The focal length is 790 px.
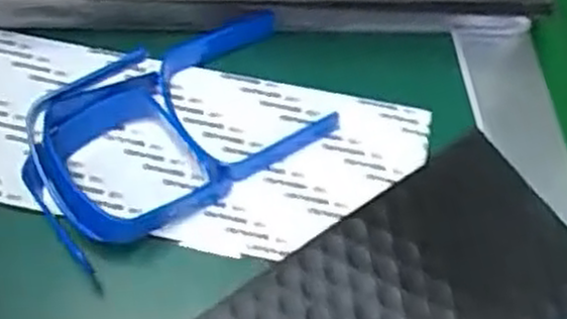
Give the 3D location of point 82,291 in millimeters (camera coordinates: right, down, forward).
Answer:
(-97, 64, 372)

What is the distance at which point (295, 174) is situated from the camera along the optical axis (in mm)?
400

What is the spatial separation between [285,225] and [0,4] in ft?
0.606

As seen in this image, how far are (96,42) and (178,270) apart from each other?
5.48 inches

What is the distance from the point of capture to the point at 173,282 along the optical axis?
1.231 feet

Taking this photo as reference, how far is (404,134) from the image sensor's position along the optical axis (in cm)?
41.3

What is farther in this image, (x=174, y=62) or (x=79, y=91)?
(x=174, y=62)

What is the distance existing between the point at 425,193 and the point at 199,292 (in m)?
0.125

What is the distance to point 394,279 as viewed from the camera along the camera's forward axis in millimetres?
379

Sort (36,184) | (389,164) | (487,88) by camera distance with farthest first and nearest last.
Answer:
(487,88)
(389,164)
(36,184)

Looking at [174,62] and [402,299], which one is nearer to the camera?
[402,299]

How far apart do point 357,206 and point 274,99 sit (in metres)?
0.073

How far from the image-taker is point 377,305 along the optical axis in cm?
37.3

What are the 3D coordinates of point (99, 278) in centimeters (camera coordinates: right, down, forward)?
(-8.9, 5.8, 37.5)

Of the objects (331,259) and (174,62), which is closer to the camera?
(331,259)

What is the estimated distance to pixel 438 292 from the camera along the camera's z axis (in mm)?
381

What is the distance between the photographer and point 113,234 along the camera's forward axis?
361 millimetres

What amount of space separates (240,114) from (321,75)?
6.4 centimetres

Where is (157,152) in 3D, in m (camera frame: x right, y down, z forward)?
(-0.065, -0.003, 0.403)

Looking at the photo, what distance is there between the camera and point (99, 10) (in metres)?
0.413

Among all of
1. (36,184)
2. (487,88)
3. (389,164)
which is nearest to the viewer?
(36,184)

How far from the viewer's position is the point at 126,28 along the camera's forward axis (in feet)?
1.421

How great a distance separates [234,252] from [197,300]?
0.097 ft
